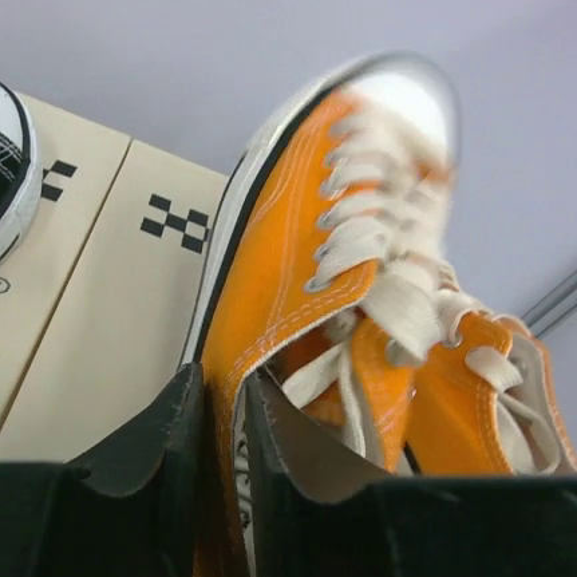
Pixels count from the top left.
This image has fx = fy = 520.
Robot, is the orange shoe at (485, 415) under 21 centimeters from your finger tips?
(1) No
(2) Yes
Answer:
2
